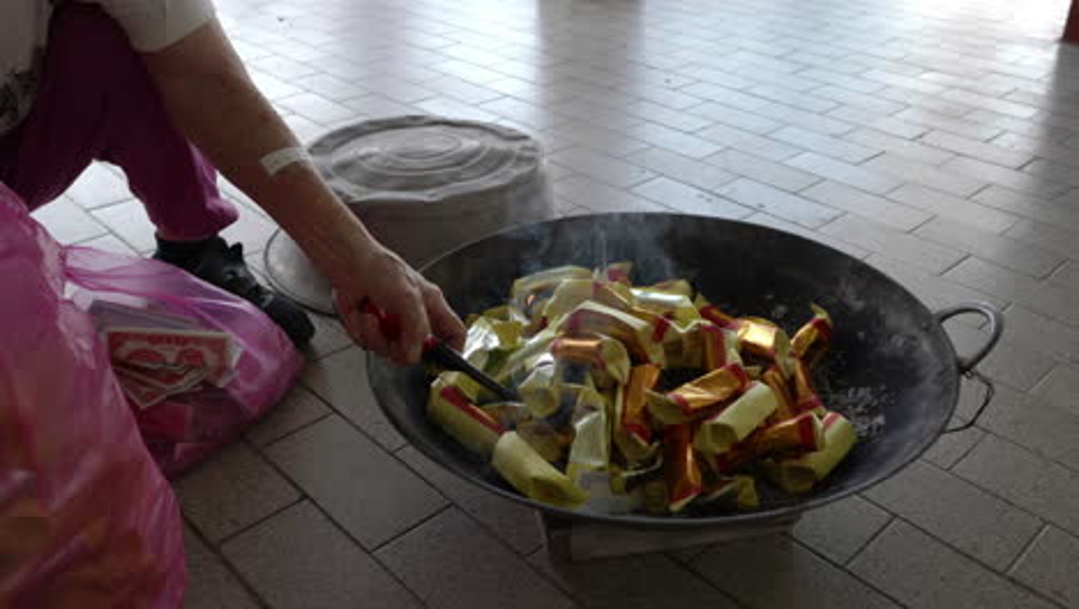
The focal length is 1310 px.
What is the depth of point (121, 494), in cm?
106.0
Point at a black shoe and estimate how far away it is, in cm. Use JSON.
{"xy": [236, 280], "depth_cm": 163.2}
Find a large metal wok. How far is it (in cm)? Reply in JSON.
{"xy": [734, 280], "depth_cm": 143.9}
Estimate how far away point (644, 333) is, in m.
1.300
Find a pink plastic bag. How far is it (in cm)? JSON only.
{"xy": [210, 310], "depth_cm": 147.8}
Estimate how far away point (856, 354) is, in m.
1.340
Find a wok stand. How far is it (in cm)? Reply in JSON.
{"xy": [644, 538], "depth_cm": 123.2}
